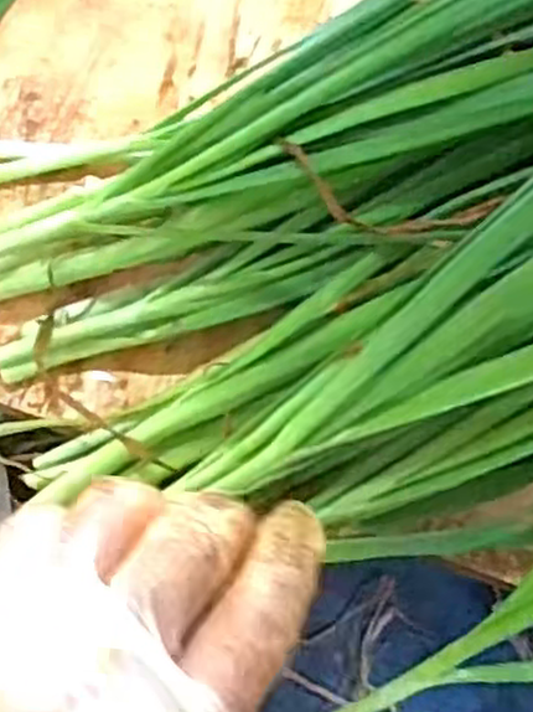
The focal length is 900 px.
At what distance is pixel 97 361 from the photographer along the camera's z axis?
0.967 feet

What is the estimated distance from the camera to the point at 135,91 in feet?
1.076

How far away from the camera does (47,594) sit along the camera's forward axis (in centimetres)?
18.8

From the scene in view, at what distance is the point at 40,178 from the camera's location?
310 mm

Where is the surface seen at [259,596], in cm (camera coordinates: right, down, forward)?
(-0.2, 5.2, 19.7)

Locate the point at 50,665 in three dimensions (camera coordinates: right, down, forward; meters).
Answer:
(-0.044, 0.063, 0.179)

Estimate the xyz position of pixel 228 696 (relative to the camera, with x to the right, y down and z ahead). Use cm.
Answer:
(-0.8, 6.9, 18.4)

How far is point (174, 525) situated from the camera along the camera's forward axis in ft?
0.631

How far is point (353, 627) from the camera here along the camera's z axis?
33.7 centimetres

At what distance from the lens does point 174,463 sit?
0.832 ft

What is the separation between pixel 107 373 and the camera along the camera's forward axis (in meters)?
0.292

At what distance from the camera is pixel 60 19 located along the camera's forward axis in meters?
0.335
